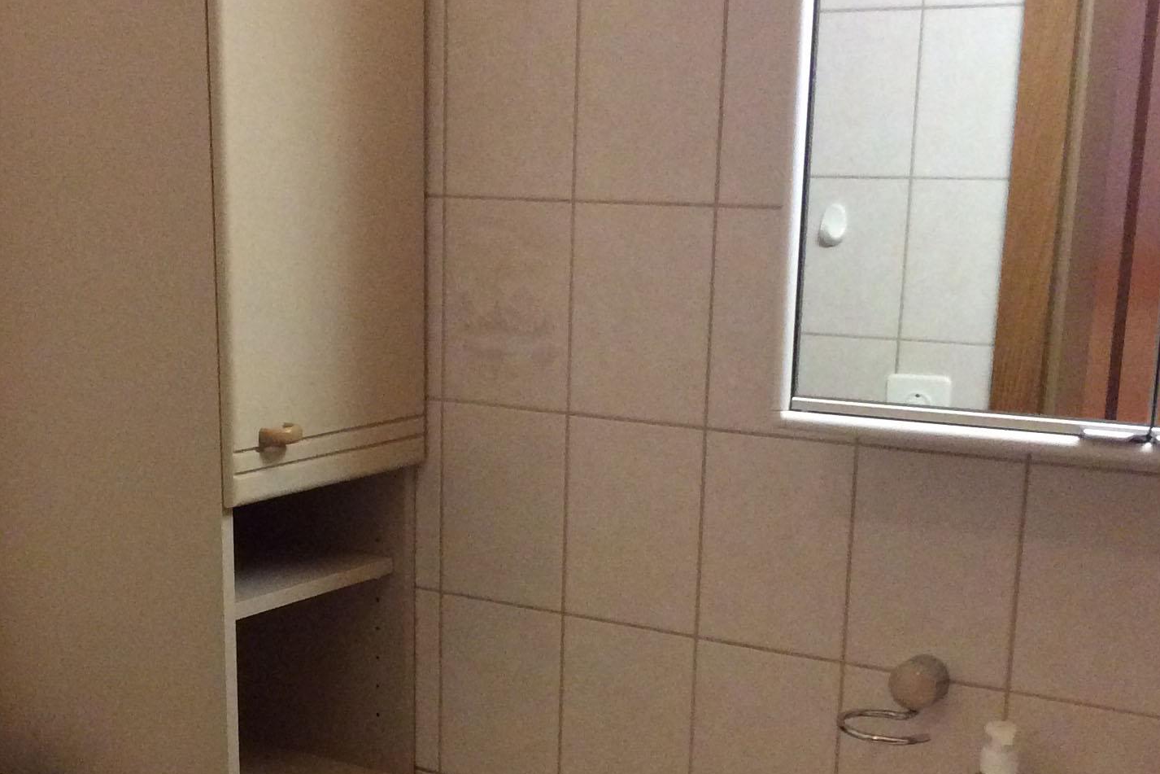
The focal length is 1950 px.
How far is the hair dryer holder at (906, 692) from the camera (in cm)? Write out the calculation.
Endpoints: (855, 738), (944, 662)
Actual size ≈ 10.0 cm
Apparent size = √((944 - 855)² + (738 - 662)²) = 117 px
Depth = focal length × actual size / apparent size = 1950 × 10.0 / 117 = 166.7 cm
